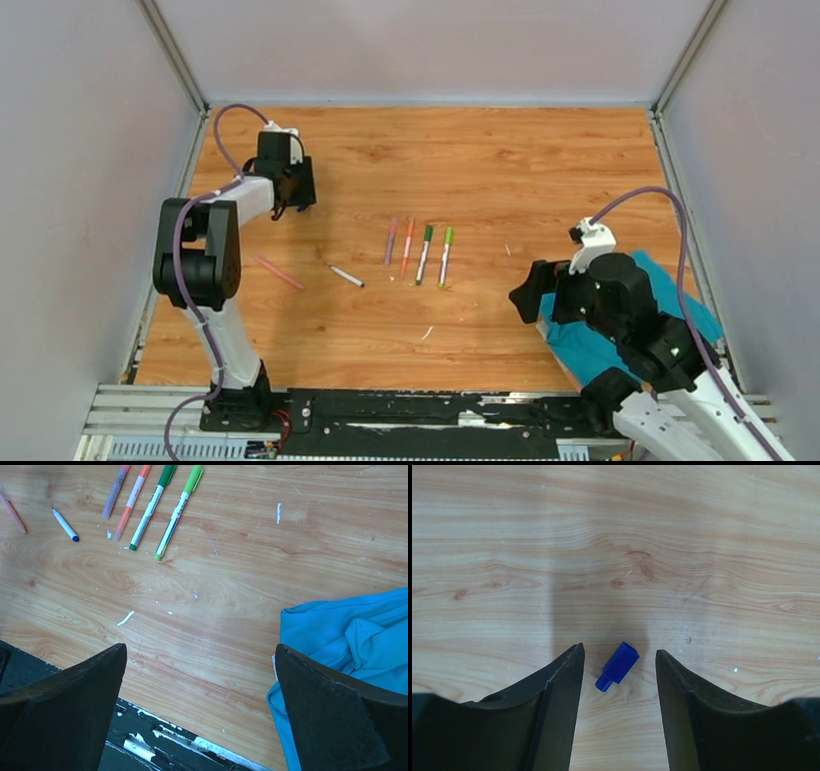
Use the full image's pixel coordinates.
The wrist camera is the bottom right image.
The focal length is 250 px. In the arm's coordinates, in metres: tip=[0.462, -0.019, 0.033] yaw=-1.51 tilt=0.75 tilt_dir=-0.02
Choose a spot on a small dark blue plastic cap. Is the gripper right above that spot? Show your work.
Small dark blue plastic cap: at (616, 665)
Where the gripper would land: (618, 649)
Offset right in the picture ≈ -0.001 m
Offset up in the picture ≈ -0.011 m
Picture right, in the arm's axes = (cos(yaw), sin(yaw)) = (cos(-1.51), sin(-1.51)) = (0.061, -0.998)
Picture up, in the arm's axes = (-sin(yaw), cos(yaw)) = (0.998, 0.061)
Move = offset right × picture right + offset up × picture up = -0.001 × (0.061, -0.998) + (-0.011) × (0.998, 0.061) = (-0.011, 0.000) m
Target = tip + move = (0.462, -0.019) + (-0.011, 0.000) = (0.451, -0.019) m
Length of the move = √((-0.011)² + 0.000²) = 0.011 m
Lined up (within 0.02 m)? 0.011 < 0.02, so yes
